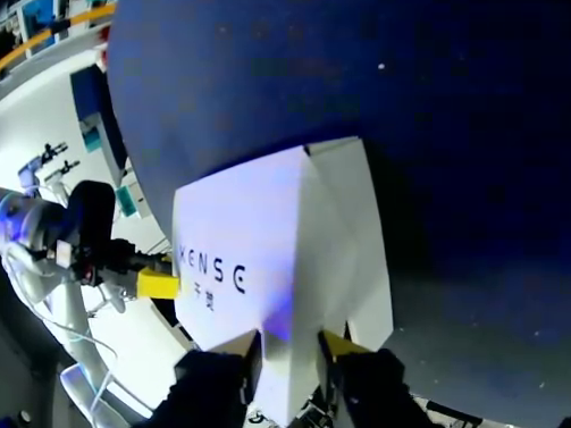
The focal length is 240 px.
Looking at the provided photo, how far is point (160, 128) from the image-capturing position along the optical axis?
307 mm

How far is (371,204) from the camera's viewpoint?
11.9 centimetres

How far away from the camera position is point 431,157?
89 millimetres

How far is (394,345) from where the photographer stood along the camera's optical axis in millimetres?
160

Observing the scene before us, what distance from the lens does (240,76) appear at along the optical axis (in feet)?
0.488

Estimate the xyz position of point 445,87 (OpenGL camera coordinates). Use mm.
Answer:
(64, 53, -70)

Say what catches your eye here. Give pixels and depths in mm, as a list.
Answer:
- white box [269,244]: 103 mm

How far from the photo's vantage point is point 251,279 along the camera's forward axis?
0.114m

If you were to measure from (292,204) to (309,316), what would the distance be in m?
0.049

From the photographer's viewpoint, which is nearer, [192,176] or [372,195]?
[372,195]

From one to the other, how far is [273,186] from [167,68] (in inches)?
9.30

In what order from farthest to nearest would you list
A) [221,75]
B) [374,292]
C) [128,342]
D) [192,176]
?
[128,342] > [192,176] > [221,75] > [374,292]

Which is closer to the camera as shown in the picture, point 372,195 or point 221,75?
point 372,195

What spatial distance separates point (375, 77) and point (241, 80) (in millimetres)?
99

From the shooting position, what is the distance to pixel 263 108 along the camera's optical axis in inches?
5.86

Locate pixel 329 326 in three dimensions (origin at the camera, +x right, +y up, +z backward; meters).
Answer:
(0.021, -0.053, -0.103)

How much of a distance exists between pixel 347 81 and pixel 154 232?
321.1cm

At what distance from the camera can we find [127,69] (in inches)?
12.66
